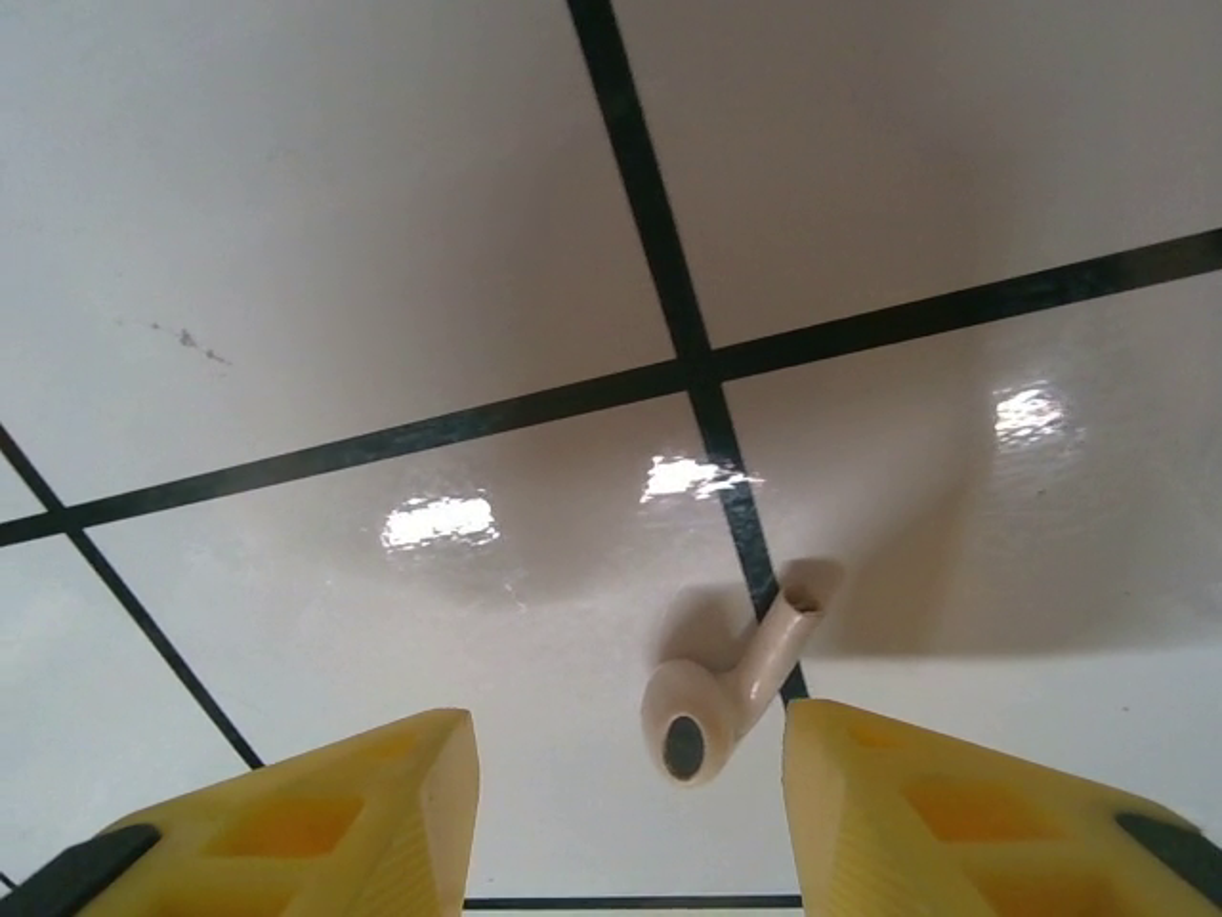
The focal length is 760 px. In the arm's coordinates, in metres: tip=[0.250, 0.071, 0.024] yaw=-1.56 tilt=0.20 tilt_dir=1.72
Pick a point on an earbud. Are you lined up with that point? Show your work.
Earbud: pixel (697, 711)
Spot straight below the gripper: (642, 679)
Gap right in the picture: about 0.008 m
Gap up in the picture: about 0.001 m
Picture right, in the arm's axes = (cos(yaw), sin(yaw)) = (cos(-1.56), sin(-1.56)) = (0.011, -1.000)
Picture up, in the arm's axes = (-sin(yaw), cos(yaw)) = (1.000, 0.011)
Move = gap right * picture right + gap up * picture up = 0.008 * (0.011, -1.000) + 0.001 * (1.000, 0.011) = (0.001, -0.008) m
New position = tip + move = (0.250, 0.071) + (0.001, -0.008) = (0.251, 0.063) m
Distance to move = sqrt(0.001^2 + (-0.008)^2) = 0.008 m
Lined up (within 0.02 m)? 0.008 < 0.02, so yes
